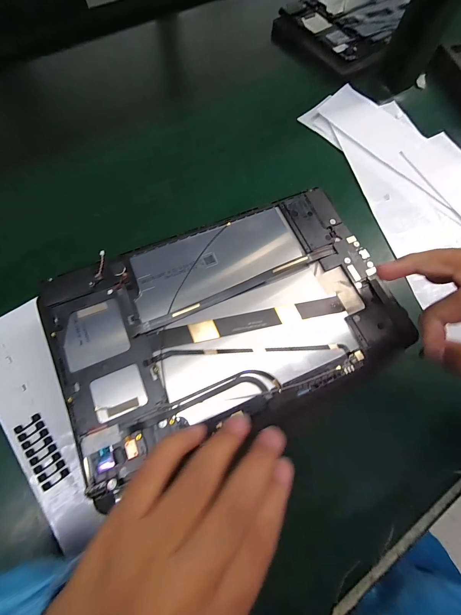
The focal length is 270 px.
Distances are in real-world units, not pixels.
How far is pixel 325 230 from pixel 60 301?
0.686ft

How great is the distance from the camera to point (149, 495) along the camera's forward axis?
0.111 meters

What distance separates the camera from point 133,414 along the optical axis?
6.85 inches

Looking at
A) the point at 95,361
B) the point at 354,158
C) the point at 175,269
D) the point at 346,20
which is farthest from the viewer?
the point at 346,20

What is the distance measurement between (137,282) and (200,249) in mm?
55

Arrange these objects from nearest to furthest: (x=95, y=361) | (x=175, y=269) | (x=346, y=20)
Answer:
(x=95, y=361)
(x=175, y=269)
(x=346, y=20)

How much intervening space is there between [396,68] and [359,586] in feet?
1.740

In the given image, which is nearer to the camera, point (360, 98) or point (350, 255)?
point (350, 255)

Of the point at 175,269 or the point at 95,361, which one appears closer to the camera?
the point at 95,361

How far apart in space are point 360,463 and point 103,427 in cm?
20.7

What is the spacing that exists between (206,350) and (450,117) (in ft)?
1.473

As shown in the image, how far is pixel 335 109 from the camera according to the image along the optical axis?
13.04 inches

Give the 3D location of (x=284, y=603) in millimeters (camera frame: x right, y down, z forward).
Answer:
(38, 208, 190)

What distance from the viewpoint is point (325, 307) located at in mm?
204

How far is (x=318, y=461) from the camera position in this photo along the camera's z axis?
23.6 cm

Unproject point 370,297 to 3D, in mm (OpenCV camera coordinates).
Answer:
(107, -8, 206)

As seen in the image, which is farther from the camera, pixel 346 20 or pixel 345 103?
pixel 346 20

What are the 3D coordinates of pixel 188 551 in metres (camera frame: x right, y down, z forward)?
(-0.015, 0.090, 0.100)

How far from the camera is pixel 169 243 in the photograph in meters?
0.216

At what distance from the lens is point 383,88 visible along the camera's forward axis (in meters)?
0.358

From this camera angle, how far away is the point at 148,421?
0.172 m

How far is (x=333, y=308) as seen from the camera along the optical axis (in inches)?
8.03

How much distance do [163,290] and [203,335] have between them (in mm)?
47
